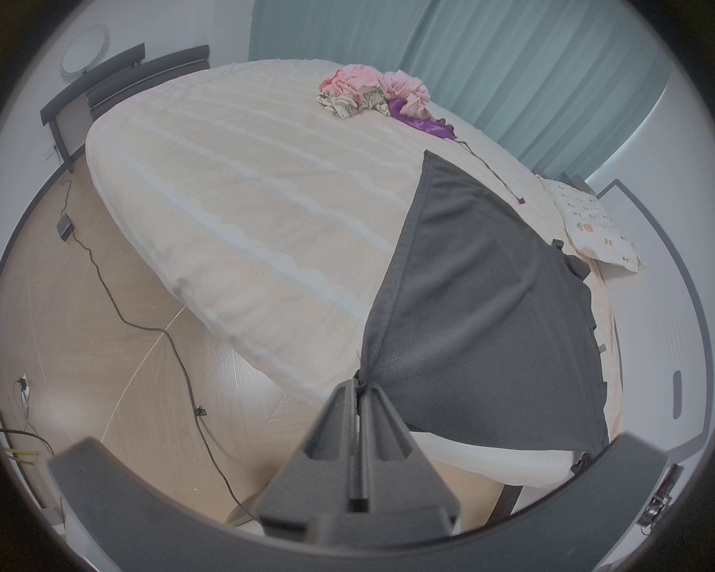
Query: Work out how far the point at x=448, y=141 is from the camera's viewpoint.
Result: It's 43.8 centimetres away.
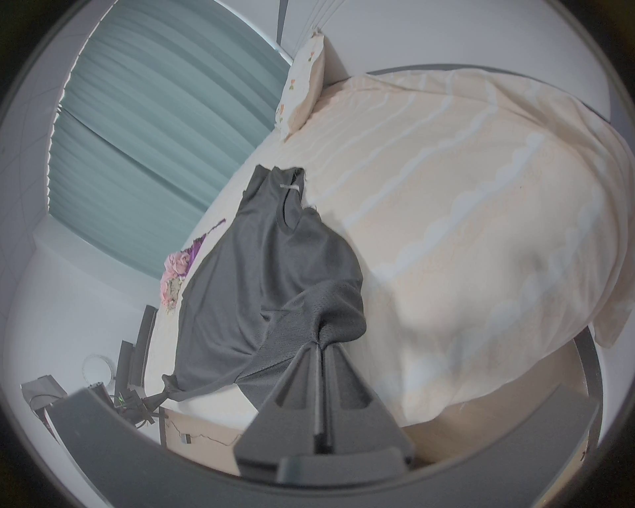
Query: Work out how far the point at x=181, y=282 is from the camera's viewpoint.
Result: It's 72.1 centimetres away.
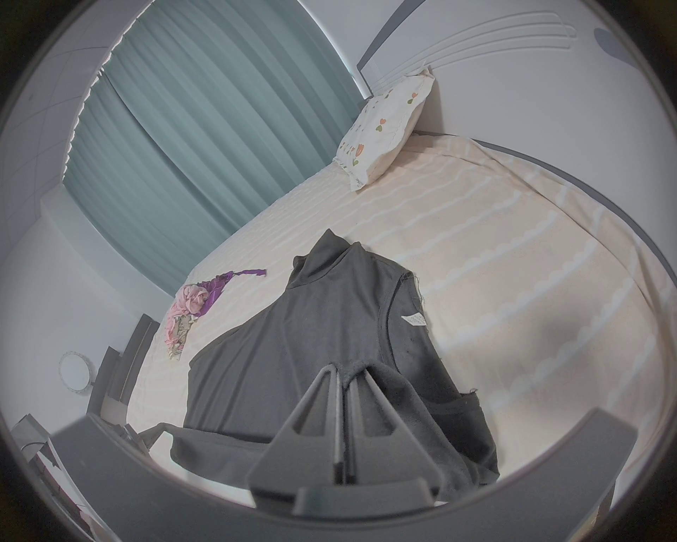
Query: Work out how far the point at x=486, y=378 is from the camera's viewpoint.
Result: It's 13.2 centimetres away.
